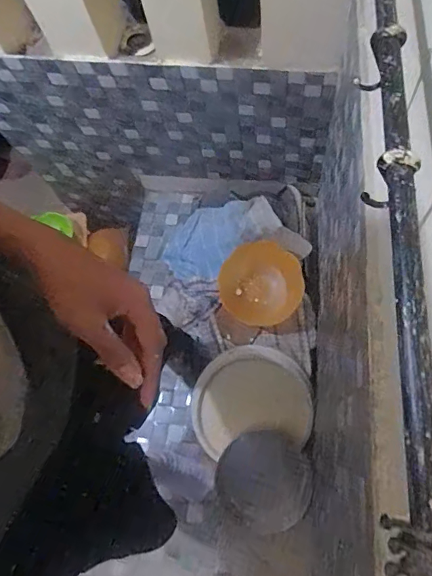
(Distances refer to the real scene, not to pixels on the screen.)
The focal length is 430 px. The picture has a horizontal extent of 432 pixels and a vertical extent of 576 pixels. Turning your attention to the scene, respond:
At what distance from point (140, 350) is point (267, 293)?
86.0 cm

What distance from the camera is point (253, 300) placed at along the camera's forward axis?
3.926ft

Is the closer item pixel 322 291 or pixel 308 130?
pixel 308 130

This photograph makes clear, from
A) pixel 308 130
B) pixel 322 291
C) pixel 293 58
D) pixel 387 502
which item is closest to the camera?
pixel 387 502

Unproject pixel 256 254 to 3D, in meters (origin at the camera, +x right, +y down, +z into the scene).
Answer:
(0.122, -0.105, 1.250)

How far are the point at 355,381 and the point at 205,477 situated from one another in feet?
1.472

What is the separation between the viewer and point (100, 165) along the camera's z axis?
4.625 ft

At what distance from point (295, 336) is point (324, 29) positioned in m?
0.755

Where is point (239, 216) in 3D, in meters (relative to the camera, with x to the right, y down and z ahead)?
(0.077, -0.227, 1.315)

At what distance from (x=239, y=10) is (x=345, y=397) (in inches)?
36.61

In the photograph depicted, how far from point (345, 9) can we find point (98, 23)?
1.891 ft

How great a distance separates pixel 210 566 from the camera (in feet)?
3.870

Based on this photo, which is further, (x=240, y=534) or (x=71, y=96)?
(x=240, y=534)

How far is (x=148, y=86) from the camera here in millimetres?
1001

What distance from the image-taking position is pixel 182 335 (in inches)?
50.08

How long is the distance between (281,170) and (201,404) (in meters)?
0.682

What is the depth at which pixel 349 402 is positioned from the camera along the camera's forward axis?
3.615 ft

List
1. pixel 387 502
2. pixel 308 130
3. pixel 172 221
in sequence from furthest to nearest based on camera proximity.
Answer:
pixel 172 221 → pixel 308 130 → pixel 387 502

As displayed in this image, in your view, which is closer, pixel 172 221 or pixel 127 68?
pixel 127 68

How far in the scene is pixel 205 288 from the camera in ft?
4.154

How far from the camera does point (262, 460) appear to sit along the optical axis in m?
1.192

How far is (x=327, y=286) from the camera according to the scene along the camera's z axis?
117.4cm

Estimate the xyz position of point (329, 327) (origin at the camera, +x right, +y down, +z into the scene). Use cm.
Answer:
(30.8, 9.4, 116.5)
